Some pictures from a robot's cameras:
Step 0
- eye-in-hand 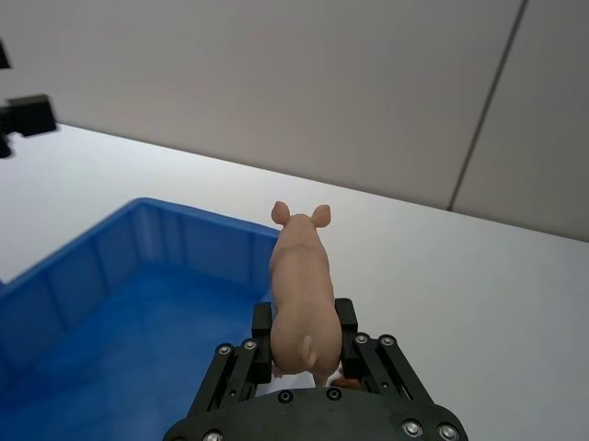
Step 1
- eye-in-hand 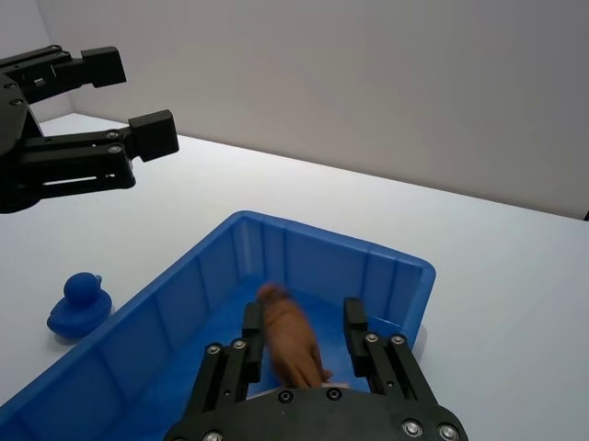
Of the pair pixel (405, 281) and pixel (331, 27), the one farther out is pixel (331, 27).
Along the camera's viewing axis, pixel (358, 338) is 0.152 meters out.
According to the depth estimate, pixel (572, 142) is 0.411 meters from the camera.
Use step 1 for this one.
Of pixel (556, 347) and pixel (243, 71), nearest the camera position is pixel (556, 347).
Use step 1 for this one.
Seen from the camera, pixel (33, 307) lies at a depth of 0.340 meters.
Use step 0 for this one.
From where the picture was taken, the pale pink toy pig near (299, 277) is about 0.156 meters away.
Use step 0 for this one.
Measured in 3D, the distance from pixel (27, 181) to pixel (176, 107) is 0.244 meters.
